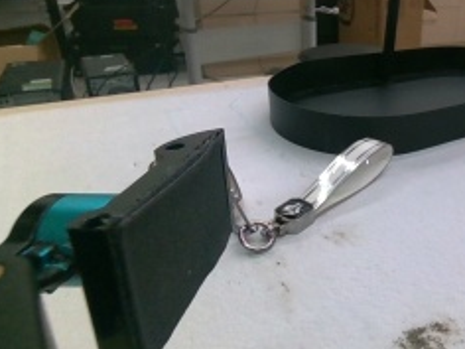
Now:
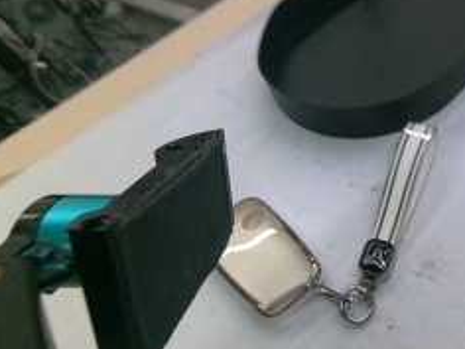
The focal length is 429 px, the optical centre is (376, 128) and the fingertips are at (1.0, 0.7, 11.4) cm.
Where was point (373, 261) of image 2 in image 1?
[289, 209]
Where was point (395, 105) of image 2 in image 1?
[365, 128]
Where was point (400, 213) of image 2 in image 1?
[331, 190]
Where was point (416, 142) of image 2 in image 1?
[369, 145]
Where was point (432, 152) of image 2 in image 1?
[381, 169]
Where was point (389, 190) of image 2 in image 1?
[328, 169]
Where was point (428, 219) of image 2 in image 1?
[355, 208]
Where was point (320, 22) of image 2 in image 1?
[333, 91]
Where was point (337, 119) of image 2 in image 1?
[312, 124]
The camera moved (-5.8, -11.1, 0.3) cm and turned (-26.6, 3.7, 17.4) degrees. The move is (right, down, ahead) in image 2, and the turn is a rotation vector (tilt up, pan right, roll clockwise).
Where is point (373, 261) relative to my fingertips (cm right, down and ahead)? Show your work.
In image 1: (289, 209)
Lens distortion: small
Without the rotation = (289, 209) rotated by (26.6, -3.7, -17.4) degrees = (257, 36)
Shift in y = 36 − 261 = -225 px
Pixels from centre = 36 − 128 = -92 px
Depth = (focal length × move down − pixels from centre × move ahead) ÷ shift = (429 × (-11.1) − (-92) × 0.3) ÷ (-225) = (-4761.9 − (-27.6)) ÷ (-225) = -4734.3 ÷ (-225) = 21.0 cm
Right of the camera = (x − centre x) × depth ÷ focal length = (373 − 376) × 21.0 ÷ 429 = -0.1 cm
Down from the camera = (y − centre y) × depth ÷ focal length = (261 − 128) × 21.0 ÷ 429 = 6.5 cm
Offset = (right, down, depth) − fingertips = (-0.1, 6.5, 21.0) − (1.0, 0.7, 11.4) = (-1.1, 5.8, 9.6) cm
Would the fingertips close on that exact spot? no
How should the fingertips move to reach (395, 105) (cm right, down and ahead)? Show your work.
In image 1: (365, 128)
Lens distortion: small
Without the rotation = (365, 128) rotated by (26.6, -3.7, -17.4) degrees = (302, -75)
Shift in y = -75 − 105 = -180 px
Pixels from centre = -75 − 128 = -203 px
Depth = (focal length × move down − pixels from centre × move ahead) ÷ shift = (429 × (-11.1) − (-203) × 0.3) ÷ (-180) = (-4761.9 − (-60.9)) ÷ (-180) = -4701 ÷ (-180) = 26.1 cm
Right of the camera = (x − centre x) × depth ÷ focal length = (395 − 376) × 26.1 ÷ 429 = 1.2 cm
Down from the camera = (y − centre y) × depth ÷ focal length = (105 − 128) × 26.1 ÷ 429 = -1.4 cm
Offset = (right, down, depth) − fingertips = (1.2, -1.4, 26.1) − (1.0, 0.7, 11.4) = (0.2, -2.1, 14.7) cm
Would the fingertips close on that exact spot? no
